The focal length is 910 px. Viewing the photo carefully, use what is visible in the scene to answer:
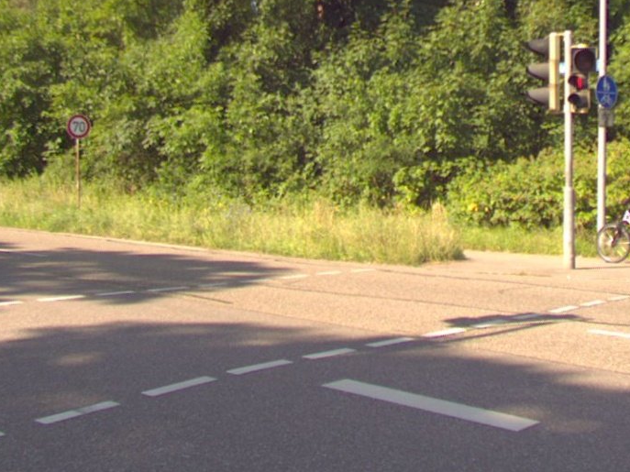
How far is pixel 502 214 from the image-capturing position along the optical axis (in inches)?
717

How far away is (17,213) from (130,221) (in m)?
5.01

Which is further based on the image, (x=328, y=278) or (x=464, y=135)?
(x=464, y=135)

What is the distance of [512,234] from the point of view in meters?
17.6

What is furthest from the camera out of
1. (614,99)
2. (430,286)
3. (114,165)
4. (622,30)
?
(114,165)

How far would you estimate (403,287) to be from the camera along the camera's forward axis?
1144 centimetres

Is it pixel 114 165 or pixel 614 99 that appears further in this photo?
pixel 114 165

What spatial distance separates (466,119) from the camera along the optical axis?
23.2 metres

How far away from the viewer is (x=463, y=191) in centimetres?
2041

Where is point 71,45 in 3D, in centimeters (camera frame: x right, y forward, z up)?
(-929, 3474, 709)

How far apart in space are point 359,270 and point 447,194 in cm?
944

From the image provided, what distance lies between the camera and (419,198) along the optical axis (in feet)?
67.1

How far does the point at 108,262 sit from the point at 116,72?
14.0m

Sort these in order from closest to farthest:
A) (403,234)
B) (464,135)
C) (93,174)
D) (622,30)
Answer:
1. (403,234)
2. (464,135)
3. (622,30)
4. (93,174)

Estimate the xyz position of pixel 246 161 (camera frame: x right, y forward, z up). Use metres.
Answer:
(-1.78, 24.01, 1.90)

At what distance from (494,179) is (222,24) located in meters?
15.4

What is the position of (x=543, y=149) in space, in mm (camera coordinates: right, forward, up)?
(5519, 21810, 2023)

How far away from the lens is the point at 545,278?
1288 cm

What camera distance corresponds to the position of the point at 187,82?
25501mm

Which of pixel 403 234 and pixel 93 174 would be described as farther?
pixel 93 174

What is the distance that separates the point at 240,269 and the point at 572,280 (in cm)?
474

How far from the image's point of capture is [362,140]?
70.8ft

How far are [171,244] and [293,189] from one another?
243 inches
